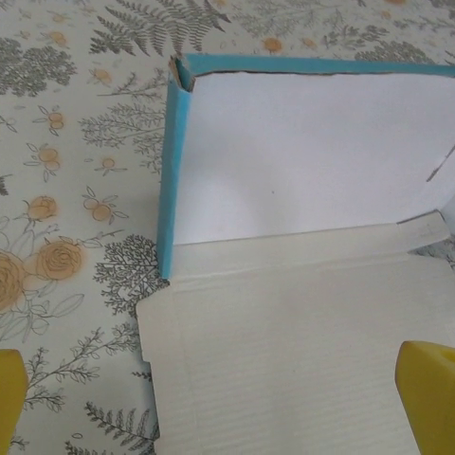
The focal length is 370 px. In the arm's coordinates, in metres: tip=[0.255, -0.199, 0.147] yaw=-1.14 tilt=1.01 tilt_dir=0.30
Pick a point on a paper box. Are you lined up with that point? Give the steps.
Paper box: at (310, 171)
Spot straight below the gripper: (159, 409)
Offset right in the image ≈ 0.076 m
Offset up in the image ≈ 0.122 m
Image right, in the arm's axes = (cos(yaw), sin(yaw)) = (cos(-1.14), sin(-1.14)) = (0.418, -0.909)
Image up, in the arm's axes = (-sin(yaw), cos(yaw)) = (0.909, 0.418)
Move = offset right × image right + offset up × image up = 0.076 × (0.418, -0.909) + 0.122 × (0.909, 0.418) = (0.143, -0.018) m
New position = tip + move = (0.255, -0.199) + (0.143, -0.018) = (0.398, -0.217) m
Distance to move = √(0.143² + (-0.018)²) = 0.144 m
Lined up (within 0.02 m)? 0.144 ≥ 0.02, so no
